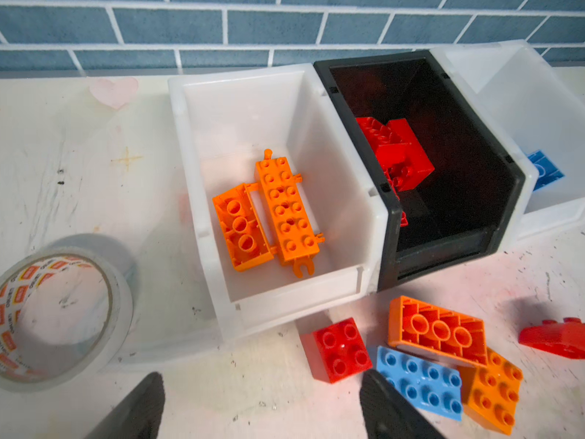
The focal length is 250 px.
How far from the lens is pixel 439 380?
0.190 metres

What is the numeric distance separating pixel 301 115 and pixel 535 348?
0.284 metres

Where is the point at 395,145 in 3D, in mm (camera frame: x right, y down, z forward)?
(94, -63, 248)

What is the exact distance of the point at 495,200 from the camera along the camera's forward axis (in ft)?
0.728

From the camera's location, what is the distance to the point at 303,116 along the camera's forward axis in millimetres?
230

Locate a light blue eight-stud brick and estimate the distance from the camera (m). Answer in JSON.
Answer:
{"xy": [420, 383], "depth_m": 0.186}

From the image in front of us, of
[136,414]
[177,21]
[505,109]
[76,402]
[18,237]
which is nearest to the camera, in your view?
[136,414]

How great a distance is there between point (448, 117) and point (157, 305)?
11.60 inches

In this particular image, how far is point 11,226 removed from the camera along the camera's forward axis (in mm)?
183

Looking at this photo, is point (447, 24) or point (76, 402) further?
point (447, 24)

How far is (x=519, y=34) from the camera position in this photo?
434 millimetres

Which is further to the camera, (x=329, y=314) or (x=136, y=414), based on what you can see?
(x=329, y=314)

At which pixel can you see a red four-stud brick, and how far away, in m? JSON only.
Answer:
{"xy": [338, 349], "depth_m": 0.166}

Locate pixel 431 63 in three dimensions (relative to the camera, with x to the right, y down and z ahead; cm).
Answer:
(12.5, -13.3, 25.3)

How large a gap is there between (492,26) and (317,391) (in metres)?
0.514

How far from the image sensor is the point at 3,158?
20.6 cm

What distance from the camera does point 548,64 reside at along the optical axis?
287 millimetres

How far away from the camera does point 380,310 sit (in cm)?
22.3

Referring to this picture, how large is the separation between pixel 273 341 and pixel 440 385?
12.6cm
